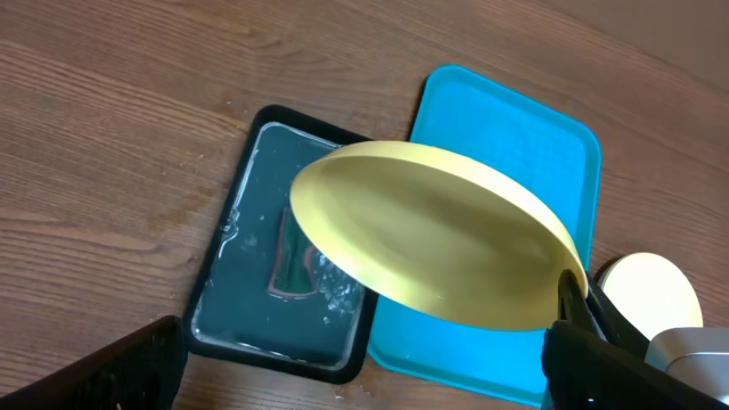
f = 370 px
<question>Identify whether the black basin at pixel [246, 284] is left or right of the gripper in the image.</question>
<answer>left</answer>
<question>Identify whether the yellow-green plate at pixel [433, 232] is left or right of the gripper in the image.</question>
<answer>right</answer>
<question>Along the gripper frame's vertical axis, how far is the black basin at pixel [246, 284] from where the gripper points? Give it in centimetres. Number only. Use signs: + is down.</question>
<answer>17.8</answer>
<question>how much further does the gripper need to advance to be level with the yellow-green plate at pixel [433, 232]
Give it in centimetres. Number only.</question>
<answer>14.3</answer>
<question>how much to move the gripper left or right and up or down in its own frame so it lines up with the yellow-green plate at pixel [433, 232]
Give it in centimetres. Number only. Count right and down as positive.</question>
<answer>[4.6, 5.2]</answer>
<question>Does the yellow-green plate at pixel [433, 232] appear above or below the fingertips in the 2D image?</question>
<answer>above</answer>
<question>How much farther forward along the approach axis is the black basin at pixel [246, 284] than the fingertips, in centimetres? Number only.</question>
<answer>24.8</answer>
